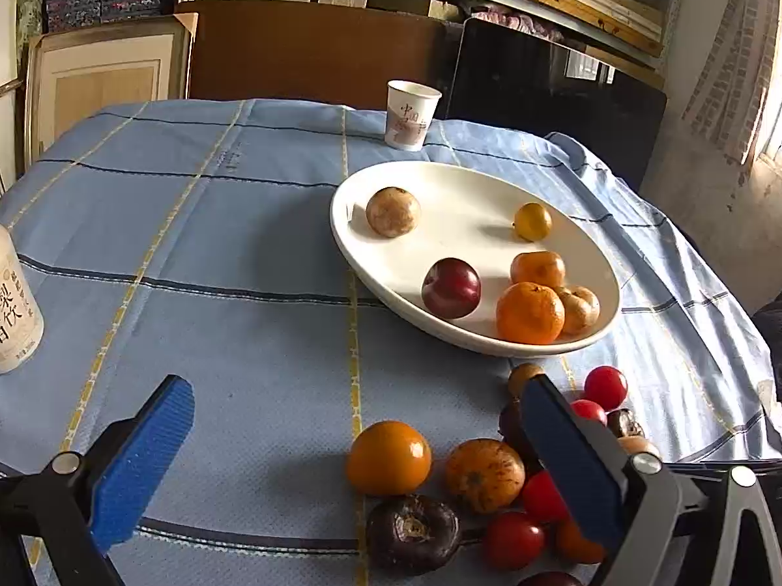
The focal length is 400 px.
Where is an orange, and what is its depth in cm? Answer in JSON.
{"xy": [388, 457], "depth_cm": 16.5}
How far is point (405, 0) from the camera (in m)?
1.17
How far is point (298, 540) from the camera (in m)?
0.15
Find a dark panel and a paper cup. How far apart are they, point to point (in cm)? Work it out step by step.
Dark panel: at (557, 99), depth ≈ 122.3 cm
Paper cup: at (412, 113), depth ≈ 49.2 cm
Offset across the image ≈ 76.9 cm
Depth offset = 122.3 - 49.2 = 73.1 cm
Total distance = √(offset across the image² + depth offset²) = √(76.9² + 73.1²) = 106.1 cm
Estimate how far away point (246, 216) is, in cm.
34.8
